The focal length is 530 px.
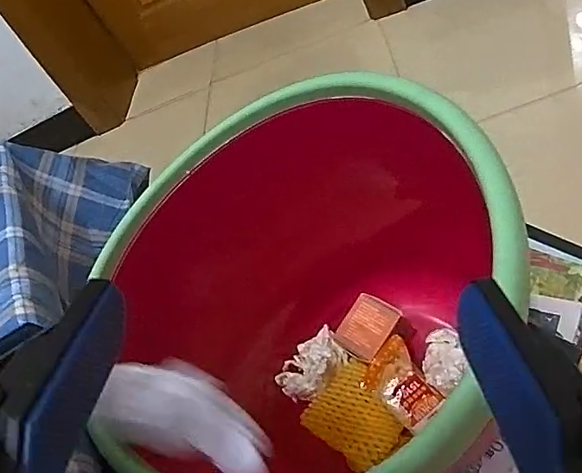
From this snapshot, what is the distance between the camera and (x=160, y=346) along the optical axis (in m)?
0.34

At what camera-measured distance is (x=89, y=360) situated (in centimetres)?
9.6

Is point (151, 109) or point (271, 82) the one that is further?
point (151, 109)

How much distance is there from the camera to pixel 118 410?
0.800 feet

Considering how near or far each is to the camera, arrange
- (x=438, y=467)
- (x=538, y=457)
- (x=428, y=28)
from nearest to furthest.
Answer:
(x=538, y=457) → (x=438, y=467) → (x=428, y=28)

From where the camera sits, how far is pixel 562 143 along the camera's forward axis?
2.731 ft

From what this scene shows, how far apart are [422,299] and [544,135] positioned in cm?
58.6

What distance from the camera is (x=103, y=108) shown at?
147.0 centimetres

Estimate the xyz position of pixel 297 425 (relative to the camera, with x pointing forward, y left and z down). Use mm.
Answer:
(427, -5, 159)

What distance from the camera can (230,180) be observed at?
1.153 feet

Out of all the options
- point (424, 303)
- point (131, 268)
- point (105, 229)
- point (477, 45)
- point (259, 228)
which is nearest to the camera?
point (131, 268)

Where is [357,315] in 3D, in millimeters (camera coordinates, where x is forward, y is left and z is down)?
(449, -56, 68)

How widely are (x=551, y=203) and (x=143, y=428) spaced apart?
2.436 feet

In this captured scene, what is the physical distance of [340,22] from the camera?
52.64 inches

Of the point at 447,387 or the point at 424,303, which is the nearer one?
the point at 447,387

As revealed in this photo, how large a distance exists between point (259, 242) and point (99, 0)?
4.581ft

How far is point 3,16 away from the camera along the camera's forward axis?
3.924ft

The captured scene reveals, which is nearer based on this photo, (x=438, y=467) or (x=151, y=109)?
(x=438, y=467)

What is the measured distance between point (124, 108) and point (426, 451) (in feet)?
5.11

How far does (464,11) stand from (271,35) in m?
0.56

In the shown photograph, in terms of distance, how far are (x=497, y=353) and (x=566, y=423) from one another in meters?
0.03

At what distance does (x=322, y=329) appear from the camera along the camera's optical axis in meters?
0.47

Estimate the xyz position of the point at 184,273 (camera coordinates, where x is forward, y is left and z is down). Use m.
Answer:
(0.362, 0.073, 0.027)
